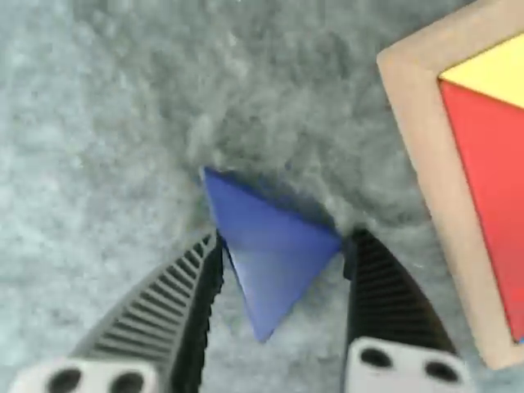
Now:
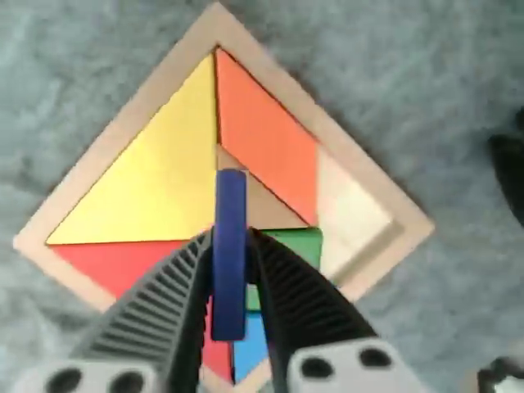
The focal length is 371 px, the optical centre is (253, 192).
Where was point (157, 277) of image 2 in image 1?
on the gripper
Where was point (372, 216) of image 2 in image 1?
out of view
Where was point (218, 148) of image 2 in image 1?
out of view
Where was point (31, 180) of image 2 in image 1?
out of view
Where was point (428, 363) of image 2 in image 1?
out of view
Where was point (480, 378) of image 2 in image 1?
out of view
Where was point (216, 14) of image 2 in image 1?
out of view
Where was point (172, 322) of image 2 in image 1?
on the gripper
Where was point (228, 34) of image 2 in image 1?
out of view
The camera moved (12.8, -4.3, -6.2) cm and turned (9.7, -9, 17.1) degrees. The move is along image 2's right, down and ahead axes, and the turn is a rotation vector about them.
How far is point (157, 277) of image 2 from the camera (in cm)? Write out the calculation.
In image 1: it moves with the camera, so can't triangulate
Depth by eye ~ 10.0 cm
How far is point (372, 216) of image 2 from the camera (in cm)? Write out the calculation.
In image 1: out of view, so can't triangulate
Depth by eye ~ 15.2 cm
